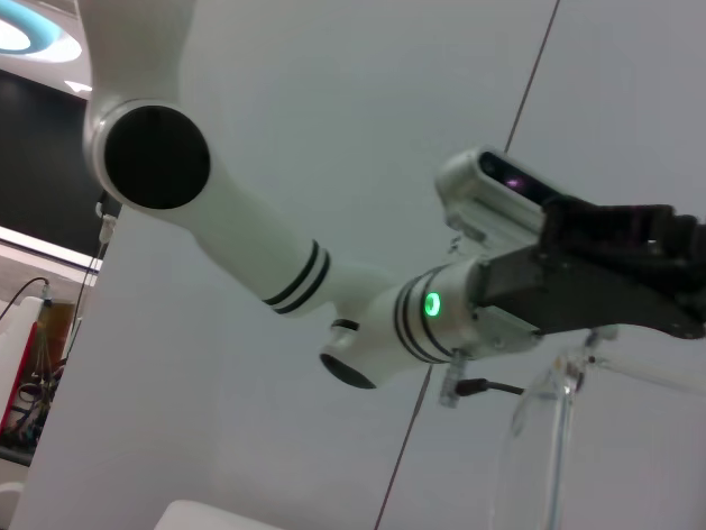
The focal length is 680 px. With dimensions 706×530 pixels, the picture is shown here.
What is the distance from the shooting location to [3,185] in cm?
491.6

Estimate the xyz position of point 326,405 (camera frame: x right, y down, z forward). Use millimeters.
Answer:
(-31, 160, 772)

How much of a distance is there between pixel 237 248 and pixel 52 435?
19.28 inches

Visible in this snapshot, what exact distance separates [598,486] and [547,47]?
50.4cm

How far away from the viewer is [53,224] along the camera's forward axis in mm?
4932

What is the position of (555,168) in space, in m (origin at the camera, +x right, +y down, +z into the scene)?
(0.230, -0.109, 0.775)

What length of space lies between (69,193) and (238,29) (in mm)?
4587

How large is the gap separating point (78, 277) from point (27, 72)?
1494mm

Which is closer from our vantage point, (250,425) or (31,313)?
(250,425)

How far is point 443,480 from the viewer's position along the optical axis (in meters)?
0.772

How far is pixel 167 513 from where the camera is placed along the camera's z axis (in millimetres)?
683

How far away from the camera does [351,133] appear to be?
30.36 inches

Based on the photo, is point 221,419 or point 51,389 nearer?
point 221,419

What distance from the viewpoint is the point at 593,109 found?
77.8cm

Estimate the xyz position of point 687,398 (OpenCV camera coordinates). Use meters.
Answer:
(0.380, 0.151, 0.775)

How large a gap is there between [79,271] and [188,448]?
4786mm

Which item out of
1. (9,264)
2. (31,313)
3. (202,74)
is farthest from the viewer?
(9,264)

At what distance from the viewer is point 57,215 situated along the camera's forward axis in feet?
16.180

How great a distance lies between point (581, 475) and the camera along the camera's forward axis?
0.775m

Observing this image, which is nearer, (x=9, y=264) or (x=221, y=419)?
(x=221, y=419)

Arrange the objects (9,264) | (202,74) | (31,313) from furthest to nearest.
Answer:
(9,264) → (31,313) → (202,74)

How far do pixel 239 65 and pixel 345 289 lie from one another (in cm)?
39.4

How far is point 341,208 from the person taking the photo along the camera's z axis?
0.770 m
